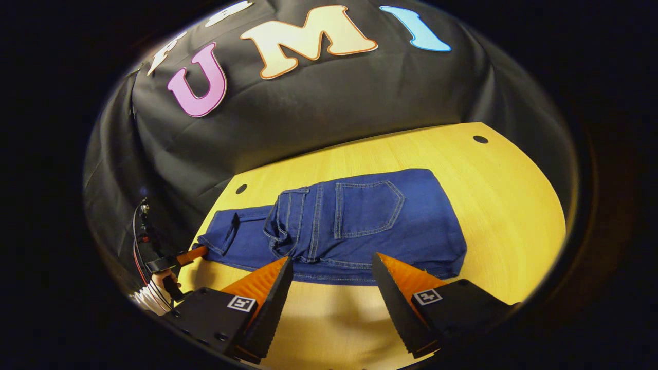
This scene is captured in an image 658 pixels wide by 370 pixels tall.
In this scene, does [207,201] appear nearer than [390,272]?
No

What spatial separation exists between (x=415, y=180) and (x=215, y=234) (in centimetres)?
52.5

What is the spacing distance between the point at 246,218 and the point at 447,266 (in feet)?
1.584

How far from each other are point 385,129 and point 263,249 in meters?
0.551

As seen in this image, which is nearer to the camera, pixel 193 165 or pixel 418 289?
pixel 418 289

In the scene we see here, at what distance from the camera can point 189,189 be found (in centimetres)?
71.2

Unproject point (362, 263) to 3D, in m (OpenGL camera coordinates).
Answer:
(0.051, -0.130, -0.226)

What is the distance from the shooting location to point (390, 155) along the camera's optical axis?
44.0cm

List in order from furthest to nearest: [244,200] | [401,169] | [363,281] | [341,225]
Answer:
[244,200]
[401,169]
[341,225]
[363,281]

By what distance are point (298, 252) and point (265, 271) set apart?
14.7cm

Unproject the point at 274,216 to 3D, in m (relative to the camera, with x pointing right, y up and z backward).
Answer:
(-0.115, -0.066, -0.327)

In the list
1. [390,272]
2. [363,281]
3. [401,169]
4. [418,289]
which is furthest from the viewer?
[401,169]

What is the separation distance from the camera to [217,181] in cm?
68.8

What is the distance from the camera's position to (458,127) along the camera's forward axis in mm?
445

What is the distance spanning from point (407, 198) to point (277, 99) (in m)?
0.492

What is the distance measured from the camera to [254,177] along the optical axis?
598 mm

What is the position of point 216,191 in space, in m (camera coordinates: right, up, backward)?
(-0.600, -0.015, -0.724)

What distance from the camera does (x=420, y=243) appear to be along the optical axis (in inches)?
8.02

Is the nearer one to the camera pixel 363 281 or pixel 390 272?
pixel 390 272

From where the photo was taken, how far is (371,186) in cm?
33.0

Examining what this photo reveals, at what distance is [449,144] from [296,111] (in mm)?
504

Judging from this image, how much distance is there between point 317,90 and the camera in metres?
0.423

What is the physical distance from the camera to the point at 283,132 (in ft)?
1.734
